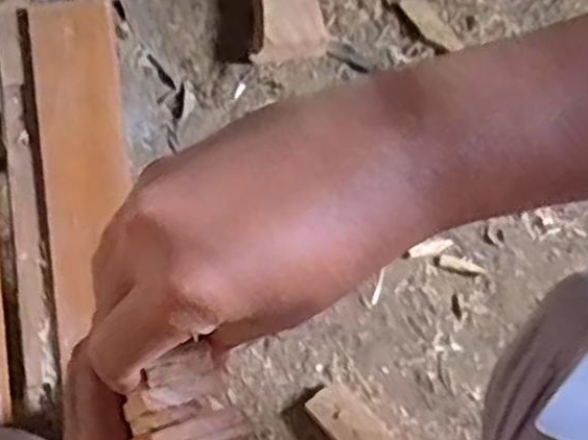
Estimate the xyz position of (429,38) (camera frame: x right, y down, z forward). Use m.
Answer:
(0.184, -0.250, 1.179)

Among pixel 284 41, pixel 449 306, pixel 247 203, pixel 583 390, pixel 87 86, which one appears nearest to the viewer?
pixel 247 203

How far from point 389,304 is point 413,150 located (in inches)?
28.19

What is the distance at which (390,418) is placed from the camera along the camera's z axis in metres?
0.92

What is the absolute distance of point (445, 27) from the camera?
1188 millimetres

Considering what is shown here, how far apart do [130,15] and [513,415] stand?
2.612 ft

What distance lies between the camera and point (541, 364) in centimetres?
64.3

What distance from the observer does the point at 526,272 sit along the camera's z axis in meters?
1.01

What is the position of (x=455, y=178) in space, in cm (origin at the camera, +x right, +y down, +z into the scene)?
(5.3, -1.3, 28.2)

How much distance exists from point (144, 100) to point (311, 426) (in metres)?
0.48

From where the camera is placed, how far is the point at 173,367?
0.34m

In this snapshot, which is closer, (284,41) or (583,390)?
(583,390)

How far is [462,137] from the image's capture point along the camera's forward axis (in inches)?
11.09

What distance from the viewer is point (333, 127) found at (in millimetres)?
291

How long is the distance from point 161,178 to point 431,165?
0.305 feet

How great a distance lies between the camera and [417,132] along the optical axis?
0.933ft

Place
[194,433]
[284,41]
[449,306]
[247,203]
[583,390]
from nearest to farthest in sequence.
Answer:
[247,203]
[194,433]
[583,390]
[449,306]
[284,41]

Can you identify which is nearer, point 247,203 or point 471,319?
point 247,203

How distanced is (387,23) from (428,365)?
0.50 m

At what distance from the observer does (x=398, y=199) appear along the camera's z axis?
0.28m

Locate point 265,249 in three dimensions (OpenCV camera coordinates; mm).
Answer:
(-10, 10, 277)

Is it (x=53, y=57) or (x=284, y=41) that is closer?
(x=53, y=57)

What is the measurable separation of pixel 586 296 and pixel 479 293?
0.33 meters
